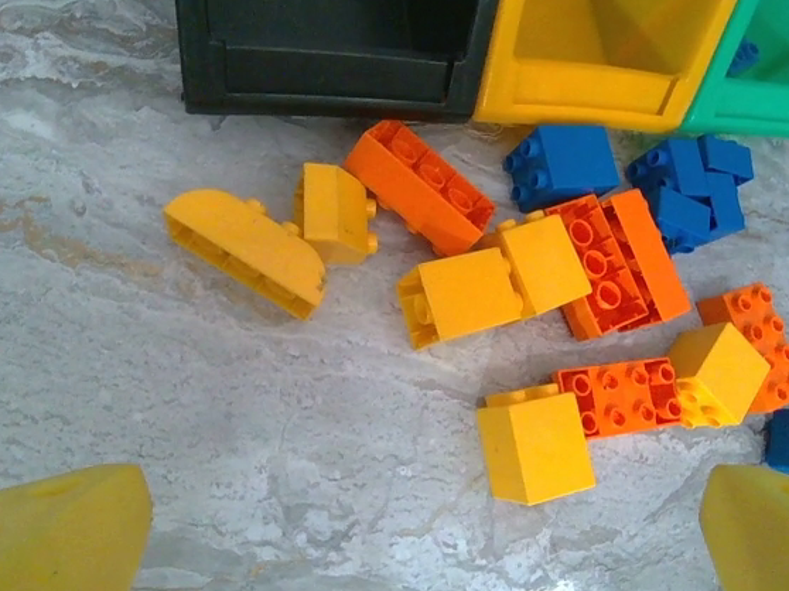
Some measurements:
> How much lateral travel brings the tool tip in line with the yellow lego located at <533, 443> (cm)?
right: 4.3 cm
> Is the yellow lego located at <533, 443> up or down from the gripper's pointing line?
down
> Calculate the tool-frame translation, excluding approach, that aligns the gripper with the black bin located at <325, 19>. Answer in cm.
left: 4.8 cm, up: 7.4 cm
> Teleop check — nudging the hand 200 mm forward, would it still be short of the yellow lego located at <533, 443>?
no
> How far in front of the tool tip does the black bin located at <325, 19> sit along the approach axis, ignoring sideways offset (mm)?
~227 mm
